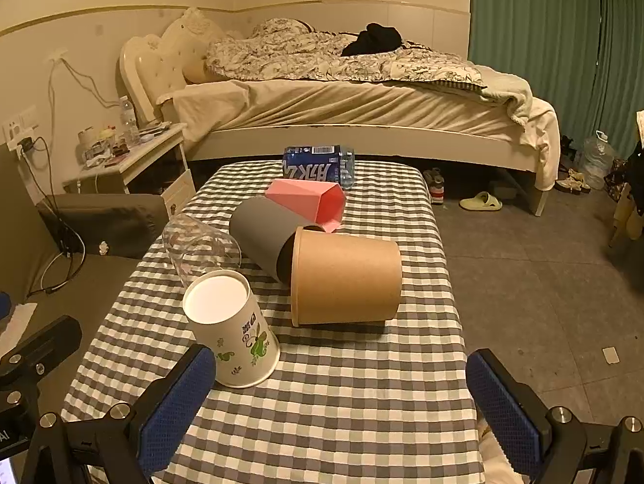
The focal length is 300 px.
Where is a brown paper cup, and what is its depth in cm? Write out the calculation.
Location: (346, 278)
Opposite edges: (291, 277), (401, 277)
Apparent span = 401 − 291 = 110 px
Physical span ≈ 8.8 cm
Distance from the camera = focal length × physical span / apparent span = 300 × 8.8 / 110 = 24.0 cm
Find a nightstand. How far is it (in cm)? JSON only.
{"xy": [126, 176], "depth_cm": 83.3}
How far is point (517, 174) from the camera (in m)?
1.561
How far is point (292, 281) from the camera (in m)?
0.231
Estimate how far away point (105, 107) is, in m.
0.954
